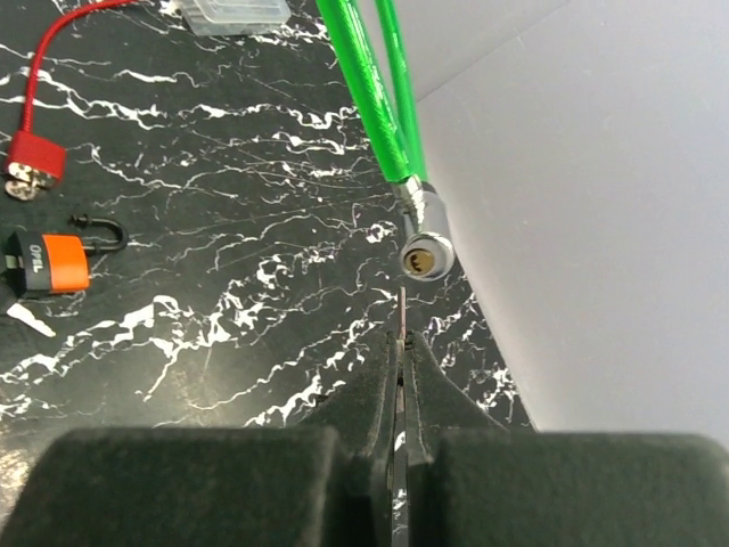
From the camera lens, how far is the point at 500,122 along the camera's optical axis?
74.5cm

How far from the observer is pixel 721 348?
2.076ft

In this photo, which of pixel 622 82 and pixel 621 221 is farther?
pixel 621 221

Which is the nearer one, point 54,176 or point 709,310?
point 54,176

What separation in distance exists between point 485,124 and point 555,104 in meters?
0.11

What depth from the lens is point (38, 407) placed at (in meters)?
0.36

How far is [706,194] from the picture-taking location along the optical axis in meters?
0.60

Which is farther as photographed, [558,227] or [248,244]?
[558,227]

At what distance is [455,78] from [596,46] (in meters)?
0.21

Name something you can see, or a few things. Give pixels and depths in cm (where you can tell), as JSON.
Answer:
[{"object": "table", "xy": [209, 171], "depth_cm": 52.2}, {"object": "thin key", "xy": [402, 311]}]

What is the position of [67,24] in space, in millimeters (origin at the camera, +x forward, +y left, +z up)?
(468, 266, 224)

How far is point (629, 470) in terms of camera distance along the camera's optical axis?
3.0 cm

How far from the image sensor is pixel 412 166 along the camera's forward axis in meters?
0.19

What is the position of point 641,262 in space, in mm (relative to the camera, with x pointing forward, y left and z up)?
(670, -395, 16)

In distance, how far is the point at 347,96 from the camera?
745 millimetres

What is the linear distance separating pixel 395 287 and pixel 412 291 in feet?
0.12

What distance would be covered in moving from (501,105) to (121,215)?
0.55m

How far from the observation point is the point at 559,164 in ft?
2.32
